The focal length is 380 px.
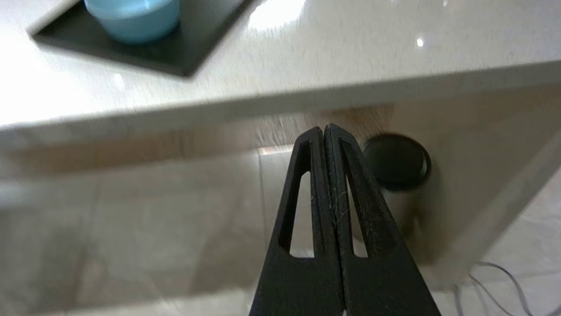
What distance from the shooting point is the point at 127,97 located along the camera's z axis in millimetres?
444

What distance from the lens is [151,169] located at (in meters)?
1.463

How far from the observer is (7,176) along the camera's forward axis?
4.868 ft

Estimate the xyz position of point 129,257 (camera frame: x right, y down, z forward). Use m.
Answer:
(-0.485, 0.318, 1.242)

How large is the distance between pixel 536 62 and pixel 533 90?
0.204 meters

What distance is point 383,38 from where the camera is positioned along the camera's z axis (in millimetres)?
485

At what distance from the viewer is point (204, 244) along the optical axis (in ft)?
4.103

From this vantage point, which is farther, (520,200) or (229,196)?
(229,196)

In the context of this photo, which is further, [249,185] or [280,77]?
[249,185]

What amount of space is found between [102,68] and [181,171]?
3.243 ft

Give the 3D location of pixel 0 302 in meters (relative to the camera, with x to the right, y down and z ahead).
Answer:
(-0.847, 0.438, 1.179)

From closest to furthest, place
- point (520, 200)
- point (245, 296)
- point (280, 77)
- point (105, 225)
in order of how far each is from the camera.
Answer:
point (280, 77) → point (520, 200) → point (245, 296) → point (105, 225)

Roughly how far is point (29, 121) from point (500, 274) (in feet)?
4.015

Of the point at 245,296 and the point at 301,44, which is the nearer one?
the point at 301,44

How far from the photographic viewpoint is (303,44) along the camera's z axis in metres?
0.487

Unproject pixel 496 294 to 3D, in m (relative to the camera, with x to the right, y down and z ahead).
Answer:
(0.629, 0.396, 1.078)

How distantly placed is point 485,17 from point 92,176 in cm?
139.9

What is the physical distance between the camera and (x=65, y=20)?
1.803 ft

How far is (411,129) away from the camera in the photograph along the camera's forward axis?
118.0 cm

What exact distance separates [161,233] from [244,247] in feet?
0.945

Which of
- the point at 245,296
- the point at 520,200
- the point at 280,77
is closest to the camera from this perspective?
the point at 280,77

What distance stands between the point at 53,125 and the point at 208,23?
235 millimetres

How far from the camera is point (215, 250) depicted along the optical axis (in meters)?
1.236
